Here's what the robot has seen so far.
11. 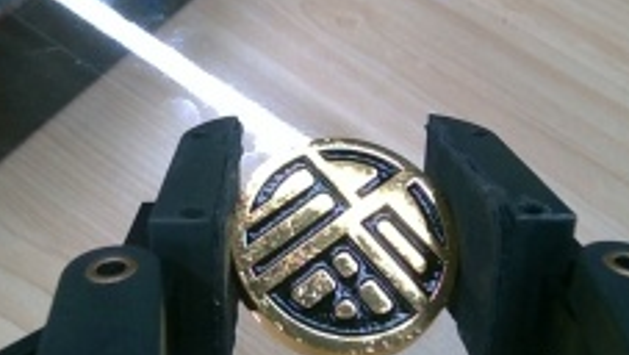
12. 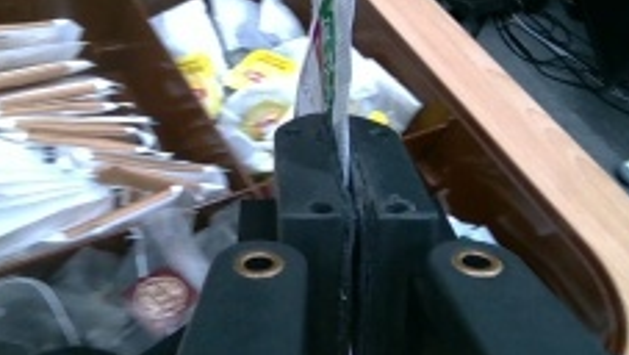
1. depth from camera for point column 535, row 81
The camera is 1.770 m from point column 535, row 81.
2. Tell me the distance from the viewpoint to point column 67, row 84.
Estimated at 0.254 m.
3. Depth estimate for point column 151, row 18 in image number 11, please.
Maybe 0.254 m.
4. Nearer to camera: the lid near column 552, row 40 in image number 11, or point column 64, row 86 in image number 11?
Pretty sure it's point column 64, row 86 in image number 11.
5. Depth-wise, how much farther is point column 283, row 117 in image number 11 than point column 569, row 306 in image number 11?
Close to 0.176 m.
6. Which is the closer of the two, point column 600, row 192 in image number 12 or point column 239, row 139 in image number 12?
The closer one is point column 239, row 139 in image number 12.
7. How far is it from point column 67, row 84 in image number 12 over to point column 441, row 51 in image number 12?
~0.291 m
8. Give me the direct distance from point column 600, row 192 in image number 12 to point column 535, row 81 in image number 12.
1.454 m
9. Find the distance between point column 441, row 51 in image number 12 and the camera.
I'd estimate 0.455 m.
